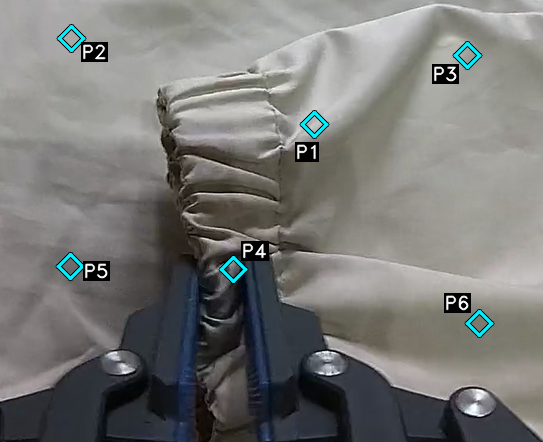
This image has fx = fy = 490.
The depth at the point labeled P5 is 13.9 cm.
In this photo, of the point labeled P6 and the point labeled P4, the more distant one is the point labeled P6.
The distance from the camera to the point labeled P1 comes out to 13.6 cm.
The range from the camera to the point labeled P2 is 16.5 cm.
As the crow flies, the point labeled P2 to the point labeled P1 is 10.2 cm.
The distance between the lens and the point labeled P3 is 18.4 cm.
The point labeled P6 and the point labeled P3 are 10.7 cm apart.
